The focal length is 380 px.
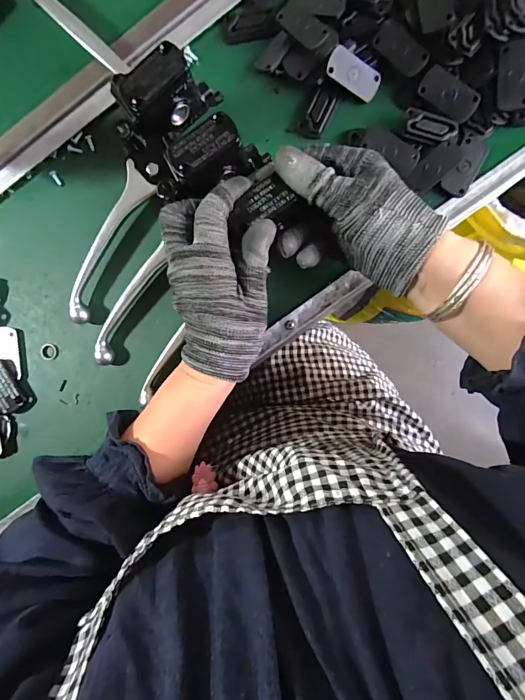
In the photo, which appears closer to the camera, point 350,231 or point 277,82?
point 350,231

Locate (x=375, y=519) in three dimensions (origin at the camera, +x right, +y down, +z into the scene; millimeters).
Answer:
(58, 87, 196)

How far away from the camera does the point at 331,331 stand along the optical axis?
527 mm

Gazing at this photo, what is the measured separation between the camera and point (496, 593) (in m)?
0.151

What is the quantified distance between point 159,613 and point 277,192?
0.263 metres

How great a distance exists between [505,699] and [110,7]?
527mm

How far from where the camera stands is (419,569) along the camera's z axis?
0.547ft

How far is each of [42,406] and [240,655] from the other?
0.983 feet

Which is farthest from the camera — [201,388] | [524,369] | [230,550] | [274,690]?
[201,388]

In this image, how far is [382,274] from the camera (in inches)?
10.73

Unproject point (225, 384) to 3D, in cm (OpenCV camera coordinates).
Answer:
(-2.8, 2.7, 29.5)

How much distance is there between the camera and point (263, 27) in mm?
335

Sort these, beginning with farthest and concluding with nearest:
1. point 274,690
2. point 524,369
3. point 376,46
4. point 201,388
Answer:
point 376,46
point 201,388
point 524,369
point 274,690

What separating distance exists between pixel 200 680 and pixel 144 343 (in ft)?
0.857

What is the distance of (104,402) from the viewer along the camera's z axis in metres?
0.365

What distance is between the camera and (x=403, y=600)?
15.7 centimetres

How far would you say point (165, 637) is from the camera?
18.7cm

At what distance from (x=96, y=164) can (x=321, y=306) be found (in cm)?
24.6

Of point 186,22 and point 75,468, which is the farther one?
point 186,22

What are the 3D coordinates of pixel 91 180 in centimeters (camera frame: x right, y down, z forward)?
(-15.9, -15.8, 35.5)

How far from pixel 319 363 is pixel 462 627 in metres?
0.342

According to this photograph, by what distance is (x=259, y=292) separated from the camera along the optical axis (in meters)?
0.274

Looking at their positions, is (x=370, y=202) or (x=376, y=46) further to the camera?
(x=376, y=46)
